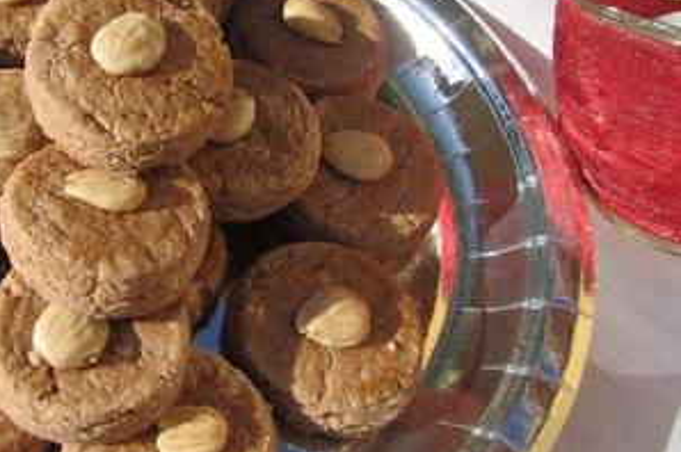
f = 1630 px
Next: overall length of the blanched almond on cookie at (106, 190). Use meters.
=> 0.021
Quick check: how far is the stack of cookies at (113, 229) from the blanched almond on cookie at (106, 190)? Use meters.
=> 0.010
